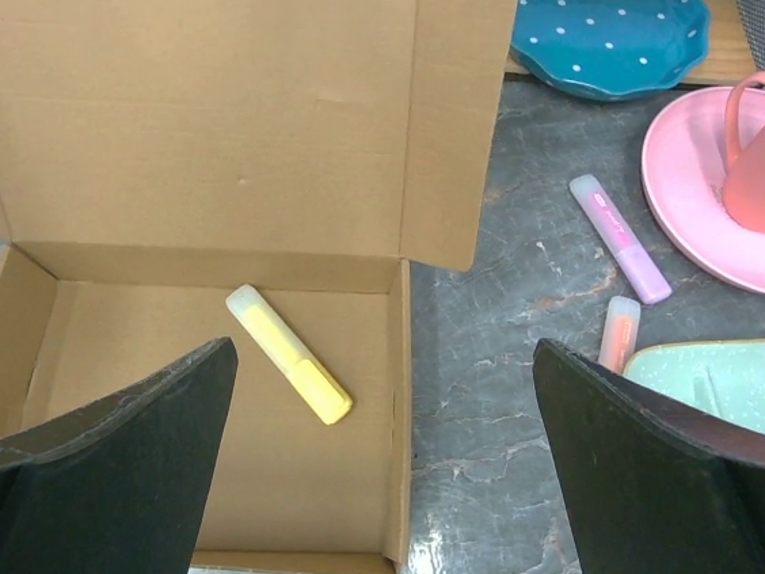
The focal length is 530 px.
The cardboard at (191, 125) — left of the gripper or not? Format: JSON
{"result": true}

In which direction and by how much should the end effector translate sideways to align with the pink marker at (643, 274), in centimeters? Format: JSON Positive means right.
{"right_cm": 19.5}

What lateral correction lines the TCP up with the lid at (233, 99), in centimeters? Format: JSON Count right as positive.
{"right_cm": -8.2}

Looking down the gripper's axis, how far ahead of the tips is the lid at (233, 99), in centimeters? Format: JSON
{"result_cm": 18.3}

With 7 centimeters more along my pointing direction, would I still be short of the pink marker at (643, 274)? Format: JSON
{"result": true}

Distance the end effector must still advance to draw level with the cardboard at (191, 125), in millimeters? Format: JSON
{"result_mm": 180}

